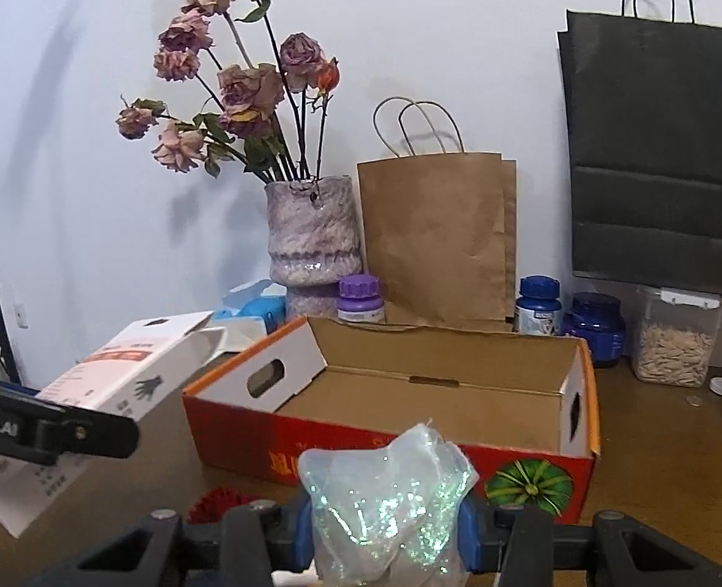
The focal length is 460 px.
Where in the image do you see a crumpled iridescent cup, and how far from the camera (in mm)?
(386, 518), 107 mm

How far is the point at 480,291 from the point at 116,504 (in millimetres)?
469

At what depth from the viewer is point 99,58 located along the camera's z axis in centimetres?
85.2

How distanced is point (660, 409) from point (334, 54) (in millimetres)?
654

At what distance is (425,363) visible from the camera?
50.7cm

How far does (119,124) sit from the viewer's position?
607 millimetres

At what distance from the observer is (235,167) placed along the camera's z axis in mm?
772

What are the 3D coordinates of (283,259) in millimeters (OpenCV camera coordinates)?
(-105, -47, 619)

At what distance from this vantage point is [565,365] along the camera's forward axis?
0.441 meters

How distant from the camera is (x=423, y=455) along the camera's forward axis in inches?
4.89

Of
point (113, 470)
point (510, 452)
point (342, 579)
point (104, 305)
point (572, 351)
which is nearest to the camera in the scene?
point (342, 579)

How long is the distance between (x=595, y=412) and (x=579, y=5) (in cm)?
53.6

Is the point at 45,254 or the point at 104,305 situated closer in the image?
the point at 104,305

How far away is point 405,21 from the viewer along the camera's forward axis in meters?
0.587

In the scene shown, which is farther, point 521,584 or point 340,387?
point 340,387

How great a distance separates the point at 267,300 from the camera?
0.694m

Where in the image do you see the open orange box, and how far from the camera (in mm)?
(399,407), 455 mm

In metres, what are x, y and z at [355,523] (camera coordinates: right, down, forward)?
(-0.002, 0.058, 0.106)

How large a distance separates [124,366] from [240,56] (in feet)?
2.248
